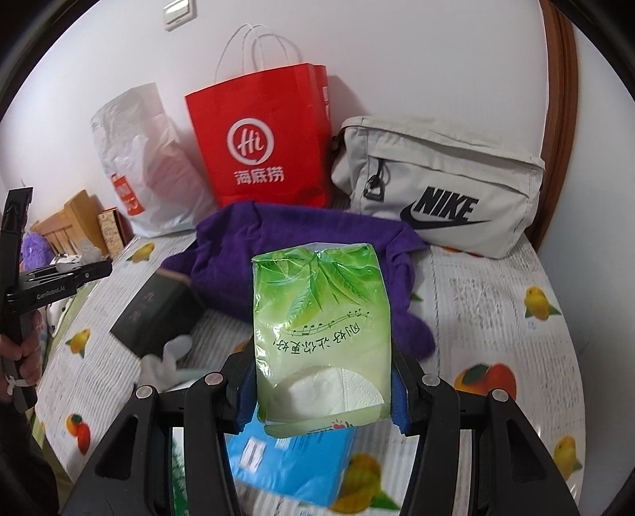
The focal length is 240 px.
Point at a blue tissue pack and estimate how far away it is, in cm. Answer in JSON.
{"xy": [303, 468], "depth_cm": 12.7}
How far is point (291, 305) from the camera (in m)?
0.098
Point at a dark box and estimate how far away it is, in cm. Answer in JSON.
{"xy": [164, 310], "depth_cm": 23.8}
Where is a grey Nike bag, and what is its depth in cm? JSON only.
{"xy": [466, 189], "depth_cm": 28.9}
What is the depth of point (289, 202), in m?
0.426
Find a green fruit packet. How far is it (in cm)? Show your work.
Location: (320, 300)
Endpoints: (254, 342), (390, 336)
Size in pixels = sqrt((390 - 254)^2 + (342 - 336)^2) = 136 px
Actual size ≈ 5.5 cm
Distance from the camera = focal length * actual size / size in pixels = 240 * 5.5 / 136 = 9.7 cm
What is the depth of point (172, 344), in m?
0.219
